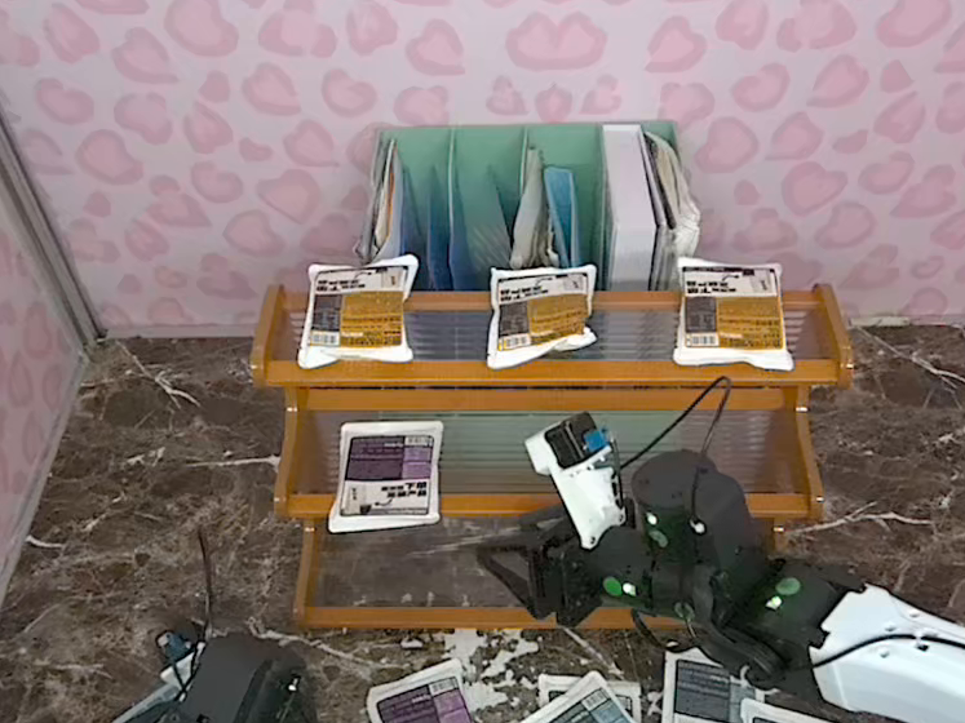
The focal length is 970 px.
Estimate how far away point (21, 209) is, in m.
1.089
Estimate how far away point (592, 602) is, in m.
0.728
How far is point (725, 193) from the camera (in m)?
1.135
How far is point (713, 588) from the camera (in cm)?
62.6
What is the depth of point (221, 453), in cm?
112.3
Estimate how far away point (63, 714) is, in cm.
92.1
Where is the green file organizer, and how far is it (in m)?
(618, 200), 0.976 m
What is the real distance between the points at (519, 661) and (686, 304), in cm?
38.5
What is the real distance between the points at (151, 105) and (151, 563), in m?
0.491
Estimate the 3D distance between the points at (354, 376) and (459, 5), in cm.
41.9
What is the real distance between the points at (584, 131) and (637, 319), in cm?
21.4
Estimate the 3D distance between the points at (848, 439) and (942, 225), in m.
0.290
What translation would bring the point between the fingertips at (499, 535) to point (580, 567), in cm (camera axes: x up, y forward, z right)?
-1.3, -8.5, 6.0
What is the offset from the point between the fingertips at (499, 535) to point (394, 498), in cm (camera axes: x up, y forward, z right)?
2.2, 7.8, -9.4
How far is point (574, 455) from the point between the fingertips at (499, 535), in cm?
13.1
